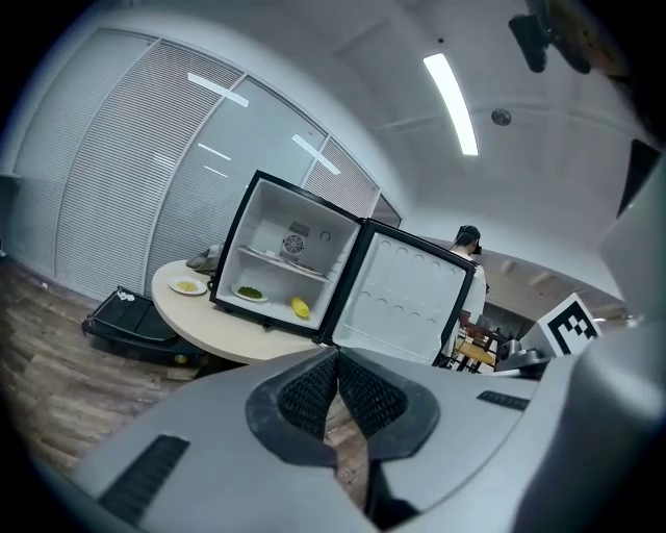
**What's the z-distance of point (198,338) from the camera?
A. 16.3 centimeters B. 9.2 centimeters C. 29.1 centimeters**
C

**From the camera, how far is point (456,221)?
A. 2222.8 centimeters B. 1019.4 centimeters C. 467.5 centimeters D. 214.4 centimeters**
D

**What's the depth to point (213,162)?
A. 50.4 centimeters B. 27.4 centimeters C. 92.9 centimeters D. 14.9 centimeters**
C

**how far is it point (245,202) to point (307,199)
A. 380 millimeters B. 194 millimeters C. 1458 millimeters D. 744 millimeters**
B

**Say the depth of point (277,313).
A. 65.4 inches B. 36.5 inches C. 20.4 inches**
C

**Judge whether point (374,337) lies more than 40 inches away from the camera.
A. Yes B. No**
B

